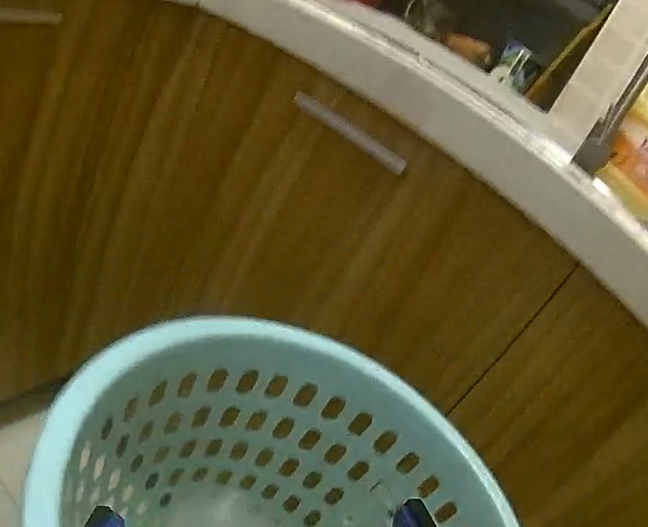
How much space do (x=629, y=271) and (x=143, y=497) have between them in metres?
0.420

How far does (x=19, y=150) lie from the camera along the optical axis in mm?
541

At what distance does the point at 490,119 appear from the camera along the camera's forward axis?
17.75 inches

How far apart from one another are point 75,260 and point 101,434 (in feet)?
1.926

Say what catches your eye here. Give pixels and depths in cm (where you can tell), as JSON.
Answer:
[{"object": "light blue perforated trash basket", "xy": [193, 345], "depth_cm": 27.6}, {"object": "white counter", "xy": [435, 59]}]

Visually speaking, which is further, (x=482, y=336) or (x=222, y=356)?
(x=482, y=336)

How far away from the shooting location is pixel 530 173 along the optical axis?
0.439 m

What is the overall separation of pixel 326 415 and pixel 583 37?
0.926 metres

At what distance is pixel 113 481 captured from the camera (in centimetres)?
26.5

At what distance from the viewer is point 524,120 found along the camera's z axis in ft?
3.144

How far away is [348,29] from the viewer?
513 millimetres

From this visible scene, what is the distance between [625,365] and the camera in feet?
1.391

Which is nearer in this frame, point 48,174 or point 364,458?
point 364,458

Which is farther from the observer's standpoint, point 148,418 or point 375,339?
point 375,339

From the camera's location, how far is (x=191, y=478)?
0.342 m

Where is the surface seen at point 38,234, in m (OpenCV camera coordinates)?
(-0.378, -0.053, 0.648)

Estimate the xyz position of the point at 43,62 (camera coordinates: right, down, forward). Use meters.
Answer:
(-0.289, -0.235, 0.496)

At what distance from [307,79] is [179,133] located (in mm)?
200
